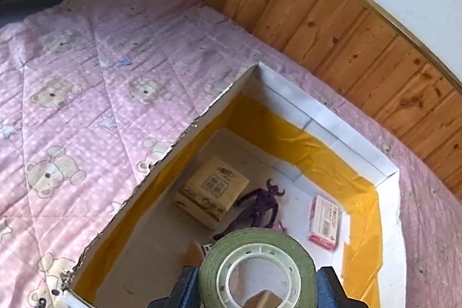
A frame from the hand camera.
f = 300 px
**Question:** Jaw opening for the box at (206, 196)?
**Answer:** approx. 5.4 centimeters

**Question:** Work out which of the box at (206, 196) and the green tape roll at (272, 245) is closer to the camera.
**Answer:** the green tape roll

